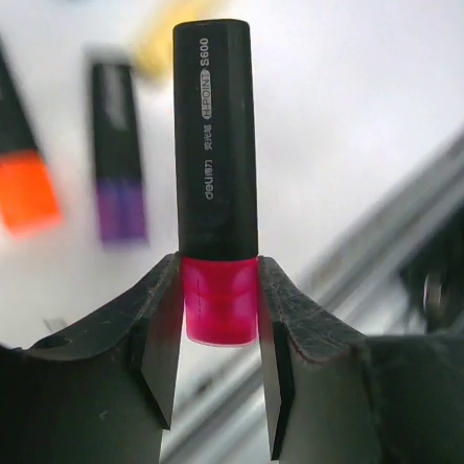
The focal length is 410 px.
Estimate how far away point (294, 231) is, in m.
0.275
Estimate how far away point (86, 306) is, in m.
0.218
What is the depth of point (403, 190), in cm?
32.4
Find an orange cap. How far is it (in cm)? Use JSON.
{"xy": [19, 181], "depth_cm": 19.4}
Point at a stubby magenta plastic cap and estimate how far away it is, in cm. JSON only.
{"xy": [218, 288], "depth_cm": 12.3}
